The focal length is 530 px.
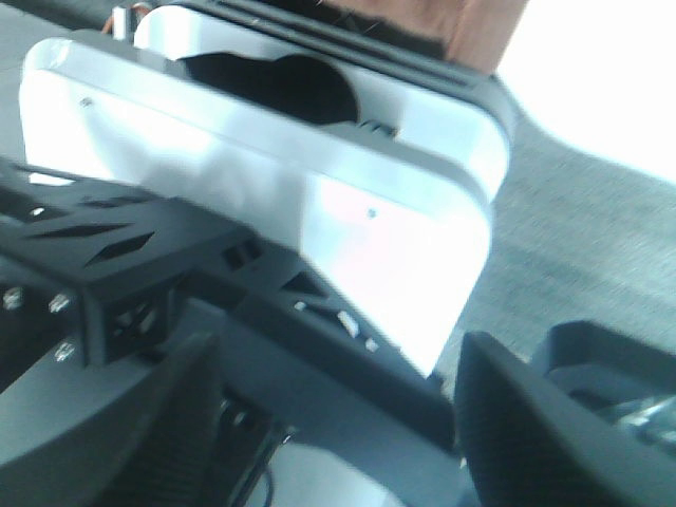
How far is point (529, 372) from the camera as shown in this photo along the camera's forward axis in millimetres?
97

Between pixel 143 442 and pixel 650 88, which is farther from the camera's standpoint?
pixel 650 88

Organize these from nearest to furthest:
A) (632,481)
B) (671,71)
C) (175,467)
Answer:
1. (632,481)
2. (175,467)
3. (671,71)

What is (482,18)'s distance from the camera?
17.4 cm

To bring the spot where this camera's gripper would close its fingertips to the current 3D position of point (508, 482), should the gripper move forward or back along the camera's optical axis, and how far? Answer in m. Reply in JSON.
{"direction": "back", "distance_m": 0.029}

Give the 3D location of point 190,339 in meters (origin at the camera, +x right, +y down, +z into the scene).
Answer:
(-0.031, 0.022, 0.110)

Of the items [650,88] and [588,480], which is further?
[650,88]

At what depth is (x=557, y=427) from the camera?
3.13 inches

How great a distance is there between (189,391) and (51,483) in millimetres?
34

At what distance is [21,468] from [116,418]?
15 millimetres

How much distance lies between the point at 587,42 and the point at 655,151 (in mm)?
44

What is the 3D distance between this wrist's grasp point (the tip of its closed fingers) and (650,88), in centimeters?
13.4

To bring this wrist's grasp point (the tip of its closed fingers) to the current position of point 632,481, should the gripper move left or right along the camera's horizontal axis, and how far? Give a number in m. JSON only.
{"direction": "right", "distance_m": 0.036}

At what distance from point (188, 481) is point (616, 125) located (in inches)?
6.52

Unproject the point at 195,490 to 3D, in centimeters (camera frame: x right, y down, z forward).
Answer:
(-2.7, 4.9, 10.3)

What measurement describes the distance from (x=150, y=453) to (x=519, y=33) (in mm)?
161

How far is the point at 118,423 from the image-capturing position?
3.14 inches

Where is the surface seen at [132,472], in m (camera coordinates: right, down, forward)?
(-0.028, 0.032, 0.072)

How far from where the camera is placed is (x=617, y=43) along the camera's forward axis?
0.165 m

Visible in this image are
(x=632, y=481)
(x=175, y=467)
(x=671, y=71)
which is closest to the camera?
(x=632, y=481)

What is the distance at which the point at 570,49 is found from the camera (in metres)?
0.170

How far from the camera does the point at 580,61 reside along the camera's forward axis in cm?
17.1

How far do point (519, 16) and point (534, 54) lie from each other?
1.3 cm

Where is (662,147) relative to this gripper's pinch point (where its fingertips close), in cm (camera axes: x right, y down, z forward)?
(10.7, -6.0, 5.6)

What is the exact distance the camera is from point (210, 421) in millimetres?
111

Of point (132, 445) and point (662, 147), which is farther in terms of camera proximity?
point (662, 147)

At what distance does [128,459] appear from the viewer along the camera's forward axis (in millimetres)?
70
